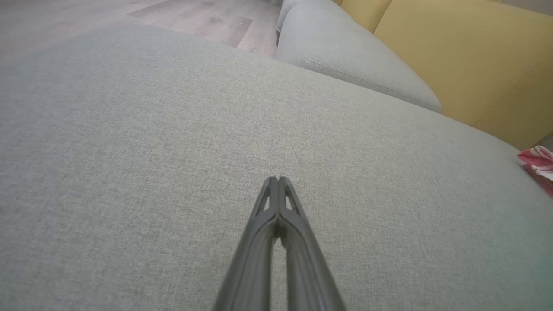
In this picture, how far from the camera is pixel (x=114, y=249)?
=> 12.9 centimetres
Find the distance between pixel (x=194, y=190) and pixel (x=460, y=197).
=> 30.2 centimetres
depth of pixel (x=325, y=212)
=> 18.5 centimetres
What's the as-the-crow-flies distance from pixel (x=502, y=57) to pixel (x=325, y=212)?
=> 85.3 centimetres
Can you measure pixel (x=443, y=295) to pixel (x=347, y=203)?
=> 11.0 centimetres
Which of these two is further from the camera: pixel (x=443, y=295), pixel (x=502, y=57)?
=> pixel (x=502, y=57)
